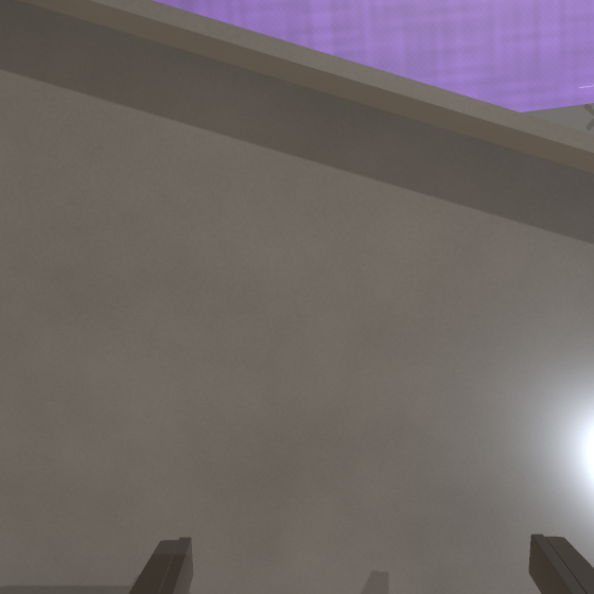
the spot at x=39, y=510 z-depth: 16.4 centimetres
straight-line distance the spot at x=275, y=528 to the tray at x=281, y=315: 6.8 centimetres
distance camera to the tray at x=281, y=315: 15.4 centimetres
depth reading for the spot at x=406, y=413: 15.9 centimetres
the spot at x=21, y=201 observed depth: 14.8 centimetres
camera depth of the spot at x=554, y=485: 16.3 centimetres
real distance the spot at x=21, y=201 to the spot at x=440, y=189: 11.7 centimetres
